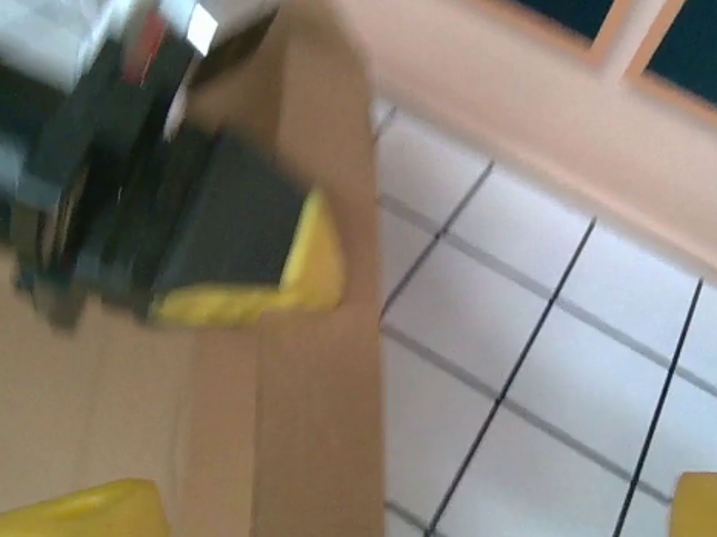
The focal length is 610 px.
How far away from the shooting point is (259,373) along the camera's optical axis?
19.0 cm

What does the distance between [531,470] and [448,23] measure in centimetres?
36.3

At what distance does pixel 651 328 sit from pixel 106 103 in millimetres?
418

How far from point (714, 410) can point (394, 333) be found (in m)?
0.236

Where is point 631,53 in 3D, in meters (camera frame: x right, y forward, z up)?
(0.204, 0.441, 0.161)

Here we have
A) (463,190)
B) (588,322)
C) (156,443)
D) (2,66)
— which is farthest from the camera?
(463,190)

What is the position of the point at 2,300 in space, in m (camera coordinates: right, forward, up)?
(-0.222, 0.394, -0.020)

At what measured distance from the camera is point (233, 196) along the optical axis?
0.189 m

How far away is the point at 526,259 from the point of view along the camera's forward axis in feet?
1.545

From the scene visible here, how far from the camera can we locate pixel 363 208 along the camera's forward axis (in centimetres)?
24.7

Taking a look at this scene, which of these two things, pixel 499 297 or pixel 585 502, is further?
pixel 499 297

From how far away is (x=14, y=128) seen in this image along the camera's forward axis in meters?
0.163

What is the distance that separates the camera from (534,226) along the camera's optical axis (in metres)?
0.492

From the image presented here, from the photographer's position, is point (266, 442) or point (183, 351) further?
point (183, 351)

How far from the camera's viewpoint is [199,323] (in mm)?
211

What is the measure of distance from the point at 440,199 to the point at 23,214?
1.252 ft

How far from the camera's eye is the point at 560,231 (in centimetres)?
49.4

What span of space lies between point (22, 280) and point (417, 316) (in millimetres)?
278

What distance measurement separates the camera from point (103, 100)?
0.154 m

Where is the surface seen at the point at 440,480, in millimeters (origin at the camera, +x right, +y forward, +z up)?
(50, 360, -128)

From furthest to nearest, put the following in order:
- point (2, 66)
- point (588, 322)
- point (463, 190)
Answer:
1. point (463, 190)
2. point (588, 322)
3. point (2, 66)

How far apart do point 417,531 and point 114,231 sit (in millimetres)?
253
